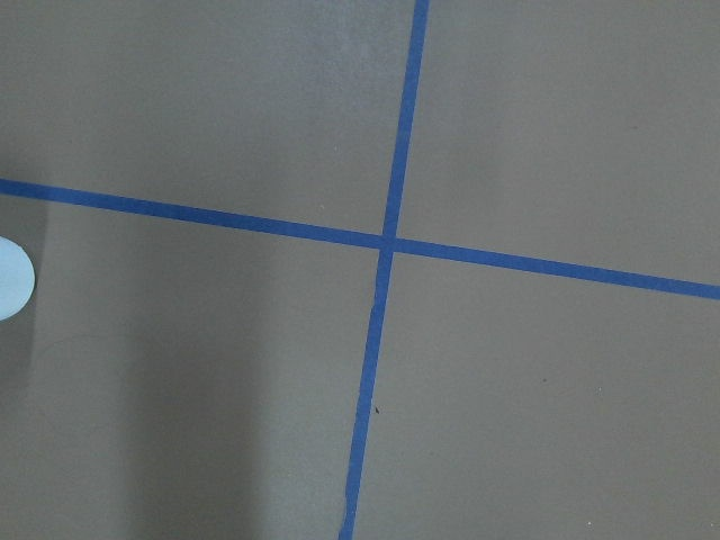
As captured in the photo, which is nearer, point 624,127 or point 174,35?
point 174,35

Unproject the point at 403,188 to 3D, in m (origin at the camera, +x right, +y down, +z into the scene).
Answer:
(0.031, -0.057, 0.372)

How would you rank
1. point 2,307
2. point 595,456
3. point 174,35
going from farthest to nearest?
point 595,456 → point 174,35 → point 2,307

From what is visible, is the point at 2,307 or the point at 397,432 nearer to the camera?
the point at 2,307

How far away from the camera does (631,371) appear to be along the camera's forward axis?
385 mm

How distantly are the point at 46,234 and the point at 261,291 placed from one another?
0.151 m

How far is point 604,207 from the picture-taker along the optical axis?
383 millimetres

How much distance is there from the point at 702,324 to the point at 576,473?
147 millimetres

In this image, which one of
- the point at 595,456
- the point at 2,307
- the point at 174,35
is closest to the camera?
the point at 2,307

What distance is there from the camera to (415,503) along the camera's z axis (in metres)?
0.374

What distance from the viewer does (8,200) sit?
353 millimetres

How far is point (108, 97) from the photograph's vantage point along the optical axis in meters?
0.358

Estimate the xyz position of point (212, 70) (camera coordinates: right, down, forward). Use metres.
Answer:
(-0.103, -0.138, 0.362)

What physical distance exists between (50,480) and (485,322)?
32.3 centimetres

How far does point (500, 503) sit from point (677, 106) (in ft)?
1.059

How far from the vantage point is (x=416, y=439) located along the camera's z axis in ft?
1.227

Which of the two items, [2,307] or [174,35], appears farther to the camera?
[174,35]

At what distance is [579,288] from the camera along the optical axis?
38.2cm

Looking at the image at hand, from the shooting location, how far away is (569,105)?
1.248 feet

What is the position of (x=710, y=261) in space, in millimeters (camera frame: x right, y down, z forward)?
(264, -5, 389)

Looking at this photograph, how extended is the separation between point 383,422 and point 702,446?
244mm

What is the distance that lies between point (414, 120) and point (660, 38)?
0.645 feet

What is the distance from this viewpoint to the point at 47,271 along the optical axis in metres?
0.355
